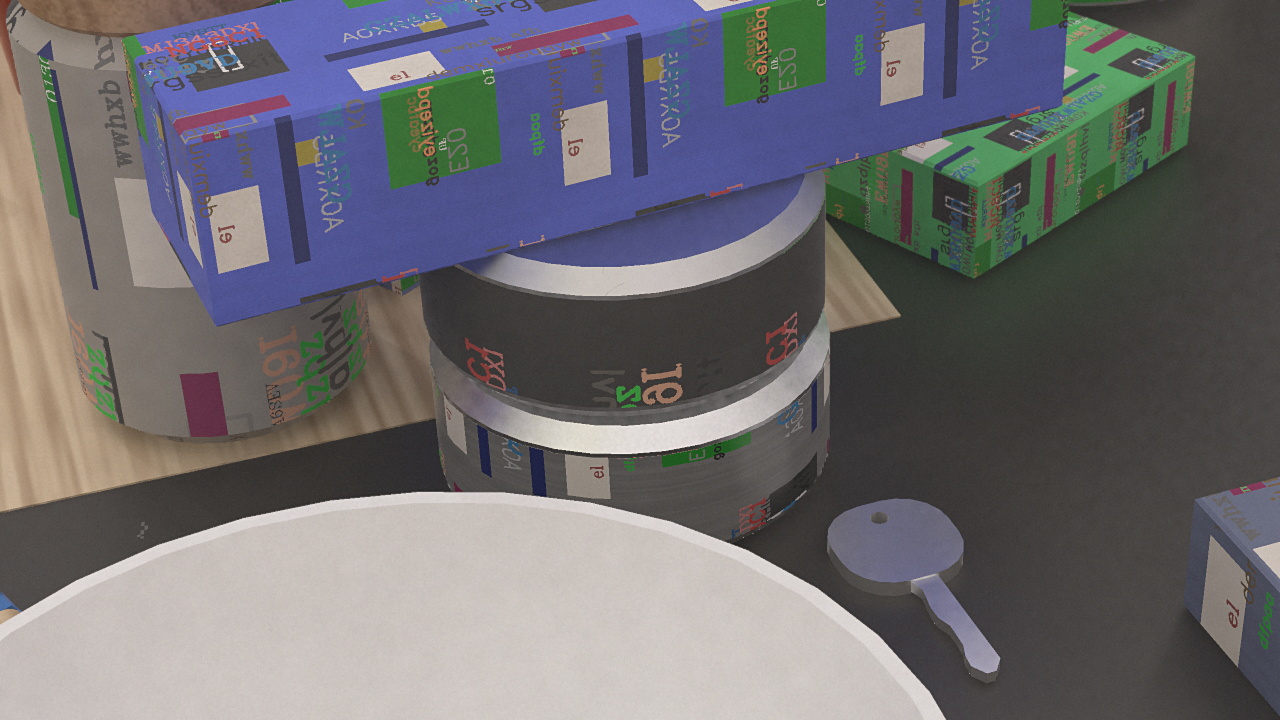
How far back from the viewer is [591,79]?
18.18 inches

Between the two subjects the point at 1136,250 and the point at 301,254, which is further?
the point at 1136,250

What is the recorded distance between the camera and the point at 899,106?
49.5 centimetres

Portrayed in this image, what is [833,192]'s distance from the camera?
2.009 ft

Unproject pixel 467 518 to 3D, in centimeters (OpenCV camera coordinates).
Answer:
(-2.9, 2.7, 41.1)

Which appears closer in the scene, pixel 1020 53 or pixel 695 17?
pixel 695 17

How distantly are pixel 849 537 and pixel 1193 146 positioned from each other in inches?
7.64

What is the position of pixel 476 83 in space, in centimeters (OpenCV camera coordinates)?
(-3.0, -5.1, 45.2)

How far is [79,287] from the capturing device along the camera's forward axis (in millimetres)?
528

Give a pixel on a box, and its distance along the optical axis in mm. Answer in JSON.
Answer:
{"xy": [533, 120], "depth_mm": 461}

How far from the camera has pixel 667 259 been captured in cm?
47.0

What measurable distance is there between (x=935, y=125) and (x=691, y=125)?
5.7 cm

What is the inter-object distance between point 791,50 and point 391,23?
0.078 meters

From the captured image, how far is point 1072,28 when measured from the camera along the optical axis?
64.0cm

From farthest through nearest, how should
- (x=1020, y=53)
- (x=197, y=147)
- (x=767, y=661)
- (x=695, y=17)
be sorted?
(x=1020, y=53) > (x=695, y=17) > (x=197, y=147) > (x=767, y=661)

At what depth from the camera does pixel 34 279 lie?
1.996 feet

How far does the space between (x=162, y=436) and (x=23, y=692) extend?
0.157 metres

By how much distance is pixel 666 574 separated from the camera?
0.404 m
